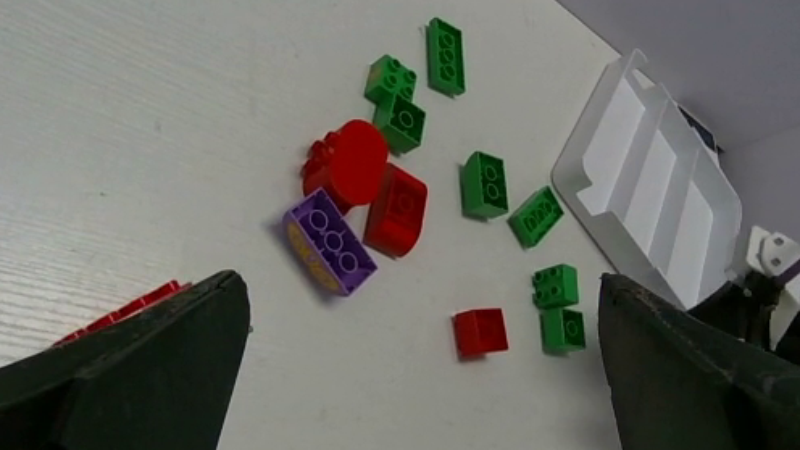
When the wrist drifts left in the image from above the purple brick at (316, 233), is it going toward or away from the green brick at (484, 197)?
(a) away from
(b) toward
Answer: (a) away from
Would a gripper moving from the purple brick at (316, 233) to the green brick at (484, 197) need to go rightward in the frame?
(a) yes
(b) no
Answer: (a) yes
